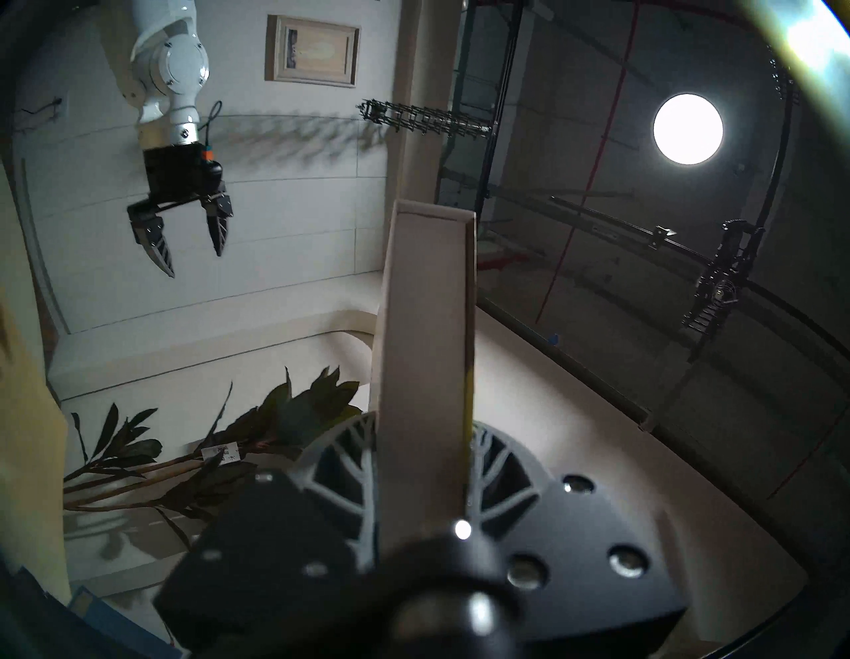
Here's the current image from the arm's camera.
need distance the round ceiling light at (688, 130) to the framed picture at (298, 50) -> Roughly 89.6 in.
